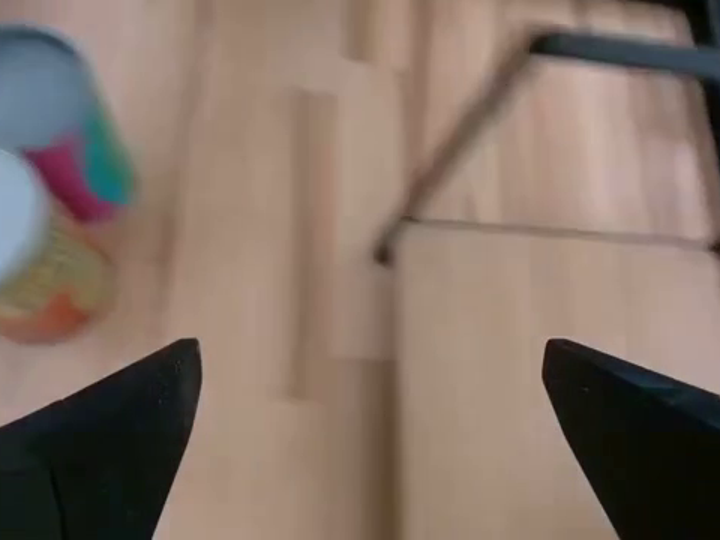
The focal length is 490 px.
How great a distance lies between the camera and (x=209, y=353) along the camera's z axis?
0.871 feet

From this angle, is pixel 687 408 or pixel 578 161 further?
pixel 578 161

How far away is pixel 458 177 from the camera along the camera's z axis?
0.332 meters

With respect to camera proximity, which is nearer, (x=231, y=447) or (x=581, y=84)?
(x=231, y=447)

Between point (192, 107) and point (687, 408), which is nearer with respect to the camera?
point (687, 408)

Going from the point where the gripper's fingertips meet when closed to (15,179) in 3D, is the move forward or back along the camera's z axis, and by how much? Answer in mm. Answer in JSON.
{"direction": "forward", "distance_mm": 66}

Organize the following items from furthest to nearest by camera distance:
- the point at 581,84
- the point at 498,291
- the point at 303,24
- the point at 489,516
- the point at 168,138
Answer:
the point at 581,84
the point at 303,24
the point at 168,138
the point at 498,291
the point at 489,516

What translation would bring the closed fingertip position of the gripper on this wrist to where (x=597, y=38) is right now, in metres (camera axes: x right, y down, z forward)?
(0.064, -0.086, 0.034)

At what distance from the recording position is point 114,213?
275 millimetres

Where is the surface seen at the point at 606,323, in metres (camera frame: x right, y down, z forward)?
(0.135, 0.029, 0.273)

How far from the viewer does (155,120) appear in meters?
0.298

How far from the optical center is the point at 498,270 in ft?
0.876

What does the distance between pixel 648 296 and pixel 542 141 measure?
134 mm

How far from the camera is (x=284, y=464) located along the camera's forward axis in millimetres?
257

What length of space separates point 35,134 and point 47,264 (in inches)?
2.37

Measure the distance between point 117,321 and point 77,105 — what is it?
114 mm

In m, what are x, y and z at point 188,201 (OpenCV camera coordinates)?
(-0.104, -0.041, 0.287)

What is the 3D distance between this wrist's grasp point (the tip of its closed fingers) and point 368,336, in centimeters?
17.9

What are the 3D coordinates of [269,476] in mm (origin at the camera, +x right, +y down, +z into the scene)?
(-48, 109, 254)

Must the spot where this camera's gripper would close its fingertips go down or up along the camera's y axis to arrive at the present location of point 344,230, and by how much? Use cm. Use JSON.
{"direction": "up", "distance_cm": 4.4}

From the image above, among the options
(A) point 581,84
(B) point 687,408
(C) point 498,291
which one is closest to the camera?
(B) point 687,408

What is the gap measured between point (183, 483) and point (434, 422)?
13.2 cm

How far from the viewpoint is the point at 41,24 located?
0.985 ft

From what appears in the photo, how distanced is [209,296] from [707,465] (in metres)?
0.244

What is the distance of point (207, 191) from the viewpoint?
11.51 inches

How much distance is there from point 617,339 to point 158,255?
0.856ft

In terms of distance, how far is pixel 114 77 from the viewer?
0.987ft
